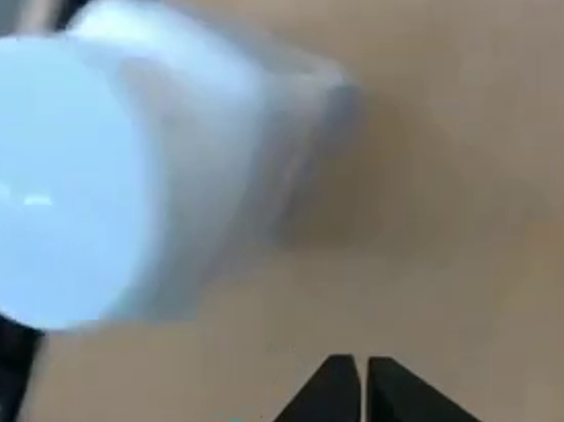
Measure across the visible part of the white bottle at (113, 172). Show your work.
True size: about 5.1 cm
Opposite edges: (54, 330), (175, 8)
Size in the image = sqrt((175 - 54)^2 + (330 - 8)^2) = 344 px
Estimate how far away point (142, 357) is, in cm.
18.7
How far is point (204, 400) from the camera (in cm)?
18.5
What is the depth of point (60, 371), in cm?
19.7
